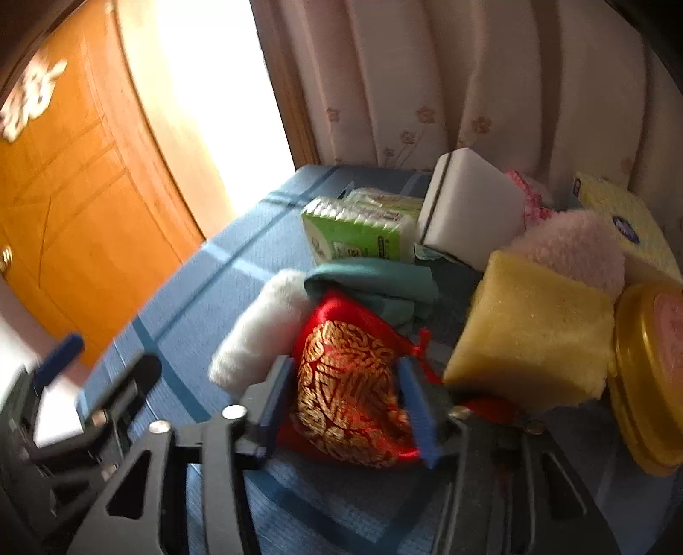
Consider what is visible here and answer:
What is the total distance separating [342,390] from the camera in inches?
3.62

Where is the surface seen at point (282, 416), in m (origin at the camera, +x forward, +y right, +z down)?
(0.083, -0.022, 0.043)

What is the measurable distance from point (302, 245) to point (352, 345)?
0.115 m

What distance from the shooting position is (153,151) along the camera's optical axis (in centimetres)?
67.1

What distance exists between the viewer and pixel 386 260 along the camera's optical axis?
0.118 m

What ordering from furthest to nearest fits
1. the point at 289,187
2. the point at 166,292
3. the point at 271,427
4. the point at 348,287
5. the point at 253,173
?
the point at 253,173
the point at 289,187
the point at 166,292
the point at 348,287
the point at 271,427

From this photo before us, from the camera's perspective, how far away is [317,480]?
0.089 meters

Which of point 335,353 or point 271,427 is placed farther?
point 335,353

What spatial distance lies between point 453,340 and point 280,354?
83 millimetres

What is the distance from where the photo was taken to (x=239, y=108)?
1.875ft

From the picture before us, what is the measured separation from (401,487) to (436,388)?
44 millimetres

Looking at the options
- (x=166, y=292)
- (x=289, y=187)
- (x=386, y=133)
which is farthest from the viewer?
(x=289, y=187)

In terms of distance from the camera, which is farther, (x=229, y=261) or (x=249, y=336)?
(x=229, y=261)

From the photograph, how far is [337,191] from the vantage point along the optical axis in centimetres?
24.1

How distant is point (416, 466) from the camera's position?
8.7 cm

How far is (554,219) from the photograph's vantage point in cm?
10.2

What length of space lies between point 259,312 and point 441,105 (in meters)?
0.226

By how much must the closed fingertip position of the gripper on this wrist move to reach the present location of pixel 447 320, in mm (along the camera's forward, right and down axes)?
(0, 53, -23)

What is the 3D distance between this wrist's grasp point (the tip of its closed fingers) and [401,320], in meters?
0.036

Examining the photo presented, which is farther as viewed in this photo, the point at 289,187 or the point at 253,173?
the point at 253,173

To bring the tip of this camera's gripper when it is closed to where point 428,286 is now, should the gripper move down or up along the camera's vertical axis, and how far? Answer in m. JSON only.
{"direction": "up", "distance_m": 0.040}

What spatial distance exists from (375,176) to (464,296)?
169 millimetres

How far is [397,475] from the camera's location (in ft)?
0.282

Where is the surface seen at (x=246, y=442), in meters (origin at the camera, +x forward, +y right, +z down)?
(0.066, -0.030, 0.045)

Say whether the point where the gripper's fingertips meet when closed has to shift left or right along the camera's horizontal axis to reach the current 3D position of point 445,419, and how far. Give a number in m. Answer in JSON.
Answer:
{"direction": "right", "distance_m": 0.031}

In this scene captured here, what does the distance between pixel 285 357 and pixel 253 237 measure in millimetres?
146

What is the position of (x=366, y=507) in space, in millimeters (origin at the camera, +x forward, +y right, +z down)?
(78, 9, 85)
